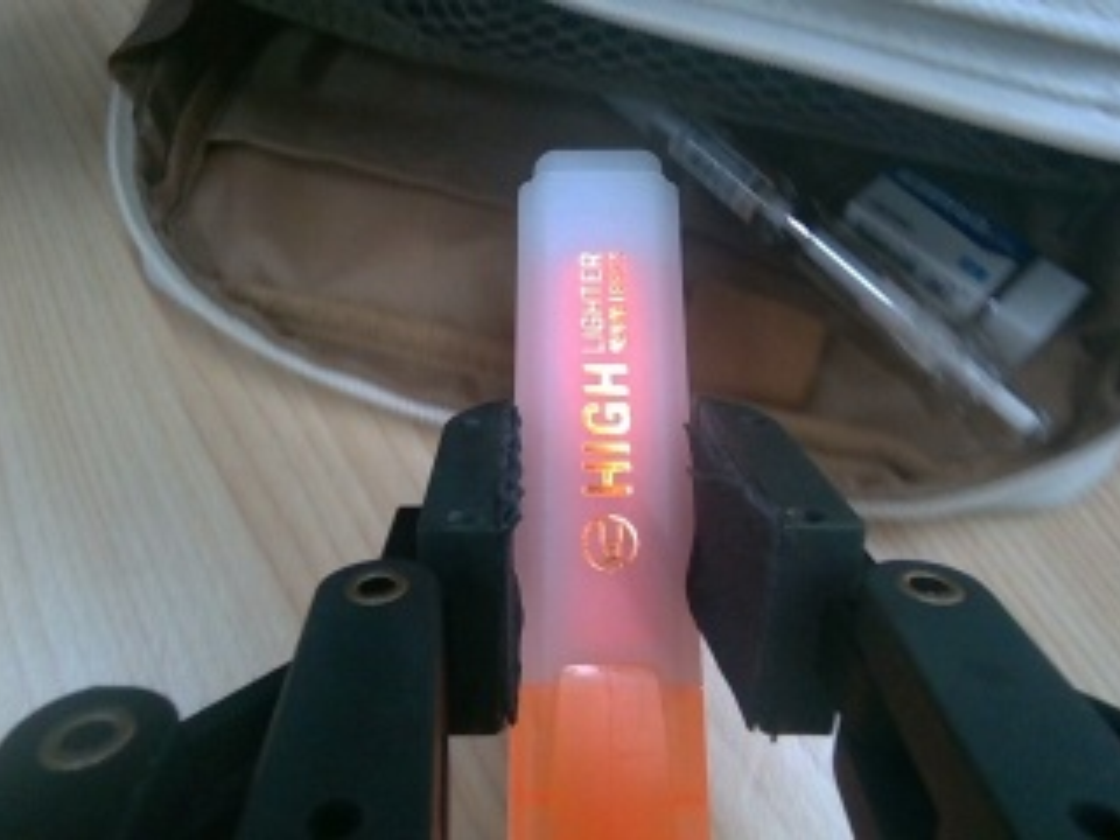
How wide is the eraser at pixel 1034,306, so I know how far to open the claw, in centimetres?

around 1.1 cm

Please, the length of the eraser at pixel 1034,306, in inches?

around 0.7 in

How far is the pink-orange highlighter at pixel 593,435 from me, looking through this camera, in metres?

around 0.091 m

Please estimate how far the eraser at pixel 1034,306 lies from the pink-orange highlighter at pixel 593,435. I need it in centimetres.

around 9.8 cm

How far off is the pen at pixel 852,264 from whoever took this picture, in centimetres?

around 14.2 cm

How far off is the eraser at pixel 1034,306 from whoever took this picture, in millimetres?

around 137 mm

